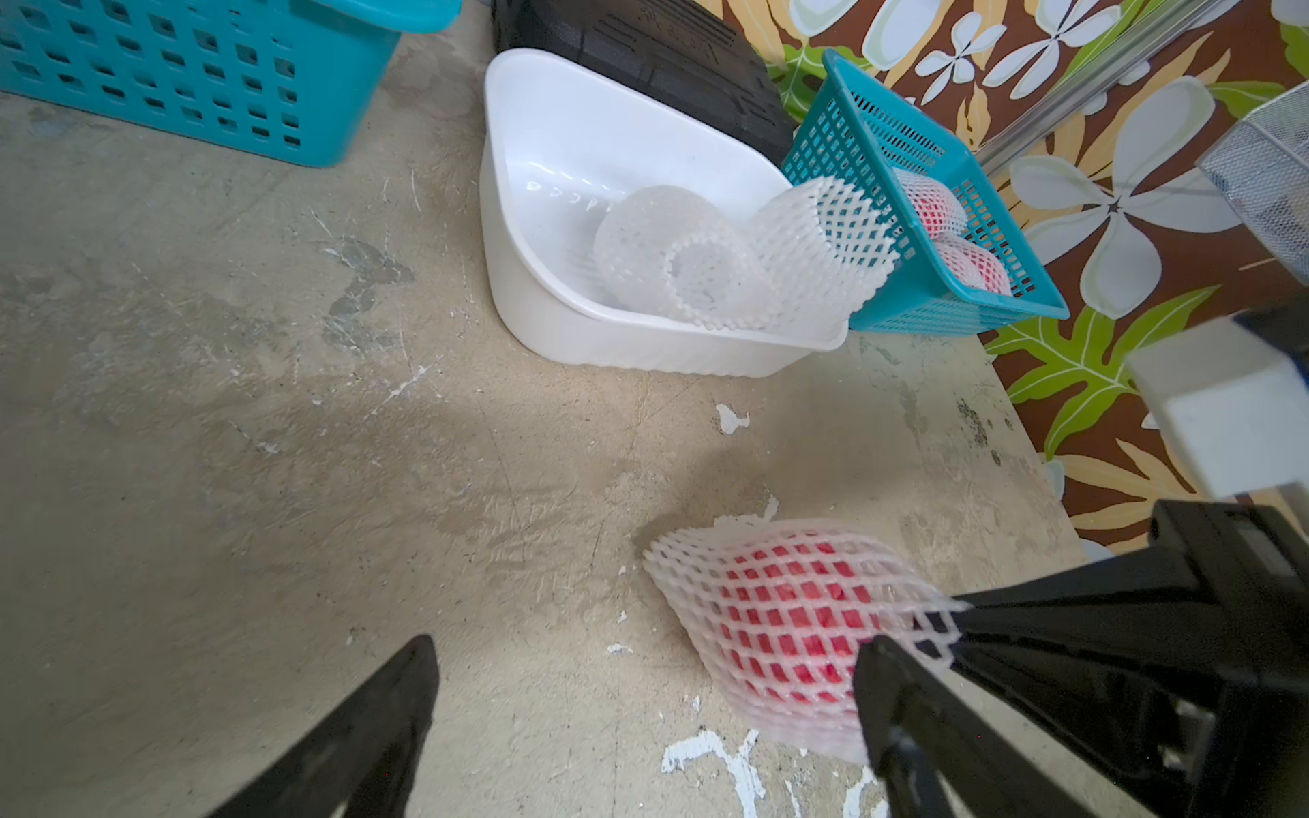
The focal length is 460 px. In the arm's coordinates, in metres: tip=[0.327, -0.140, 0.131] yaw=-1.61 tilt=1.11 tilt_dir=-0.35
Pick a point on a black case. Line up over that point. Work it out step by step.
Black case: at (661, 46)
Going straight down, the gripper lands at: (494, 684)
Gap right in the image: about 0.033 m
Gap up in the image: about 0.369 m
Image right, in the arm's axes = (cos(yaw), sin(yaw)) = (cos(-1.61), sin(-1.61)) = (-0.039, -0.999)
Image up, in the arm's axes = (-sin(yaw), cos(yaw)) = (0.999, -0.039)
Move = gap right * image right + gap up * image up = 0.033 * (-0.039, -0.999) + 0.369 * (0.999, -0.039) = (0.367, -0.047) m
Target = tip + move = (0.327, -0.140) + (0.367, -0.047) = (0.694, -0.187) m
Length of the move = sqrt(0.367^2 + (-0.047)^2) = 0.370 m
Lined up already (within 0.02 m)? 0.370 >= 0.02, so no
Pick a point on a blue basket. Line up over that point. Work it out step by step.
Blue basket: at (866, 131)
Going straight down, the gripper lands at: (494, 684)
Gap right in the image: about 0.215 m
Gap up in the image: about 0.381 m
Image right, in the arm's axes = (cos(yaw), sin(yaw)) = (cos(-1.61), sin(-1.61)) = (-0.039, -0.999)
Image up, in the arm's axes = (-sin(yaw), cos(yaw)) = (0.999, -0.039)
Move = gap right * image right + gap up * image up = 0.215 * (-0.039, -0.999) + 0.381 * (0.999, -0.039) = (0.372, -0.230) m
Target = tip + move = (0.327, -0.140) + (0.372, -0.230) = (0.699, -0.370) m
Length of the move = sqrt(0.372^2 + (-0.230)^2) = 0.437 m
Lined up already (within 0.02 m)? 0.437 >= 0.02, so no
